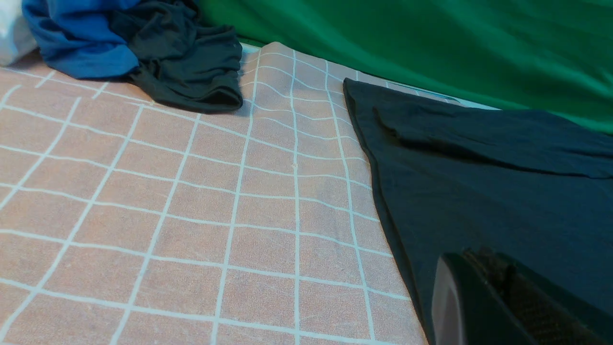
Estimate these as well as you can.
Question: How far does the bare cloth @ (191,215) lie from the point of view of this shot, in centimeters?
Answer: 31.0 centimeters

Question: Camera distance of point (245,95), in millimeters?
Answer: 481 millimeters

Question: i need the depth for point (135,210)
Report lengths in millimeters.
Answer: 300 millimeters

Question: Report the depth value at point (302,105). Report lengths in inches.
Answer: 19.6 inches

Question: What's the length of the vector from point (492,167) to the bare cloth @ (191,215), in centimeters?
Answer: 34.6 centimeters

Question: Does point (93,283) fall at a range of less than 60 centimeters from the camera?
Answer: Yes

